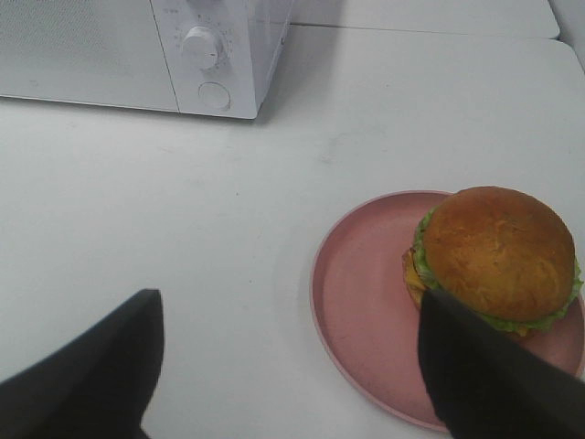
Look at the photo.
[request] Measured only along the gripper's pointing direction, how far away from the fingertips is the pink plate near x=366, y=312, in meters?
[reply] ~0.215 meters
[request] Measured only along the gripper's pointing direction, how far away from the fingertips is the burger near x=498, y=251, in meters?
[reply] ~0.158 meters
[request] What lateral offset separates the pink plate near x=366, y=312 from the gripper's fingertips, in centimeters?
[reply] Right by 6.4 centimeters
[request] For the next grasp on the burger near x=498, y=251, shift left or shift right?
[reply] Right
